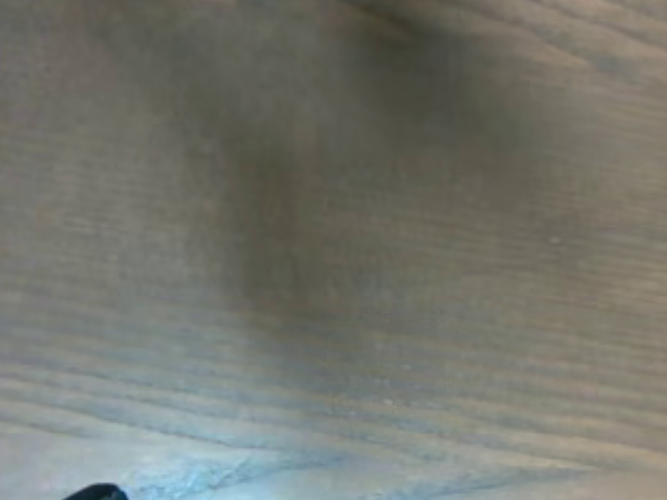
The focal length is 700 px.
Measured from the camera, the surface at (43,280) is 11.3 in away.
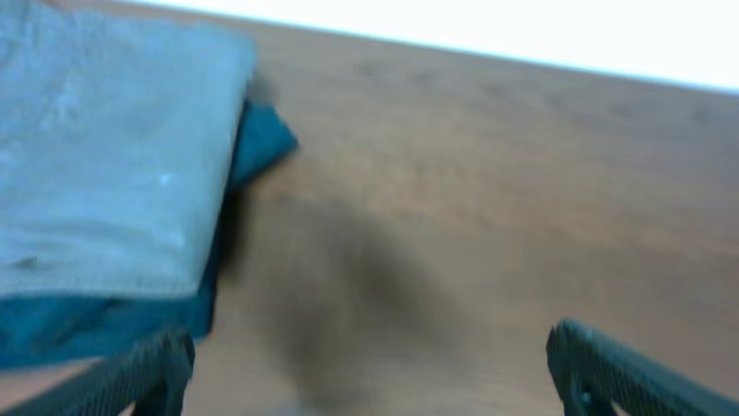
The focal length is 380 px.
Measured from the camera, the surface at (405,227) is 15.8 in away.
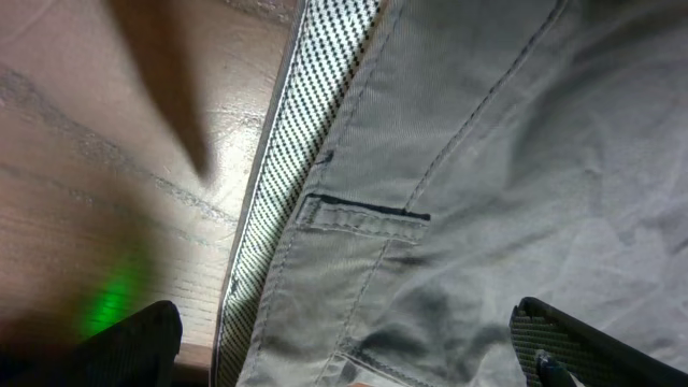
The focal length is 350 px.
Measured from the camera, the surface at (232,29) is 3.3 in away.
